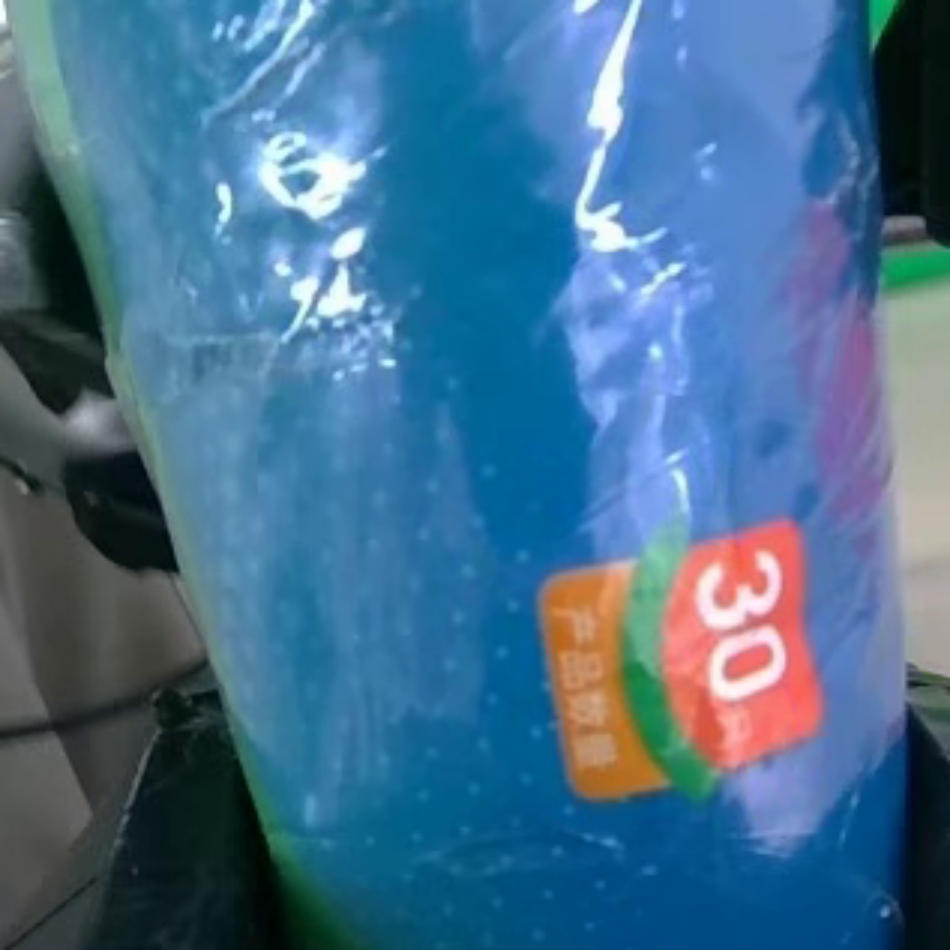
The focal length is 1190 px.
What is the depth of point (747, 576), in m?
0.060
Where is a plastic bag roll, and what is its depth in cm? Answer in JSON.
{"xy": [480, 166], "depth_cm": 5.6}
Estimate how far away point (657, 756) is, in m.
0.061
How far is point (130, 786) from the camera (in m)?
0.074
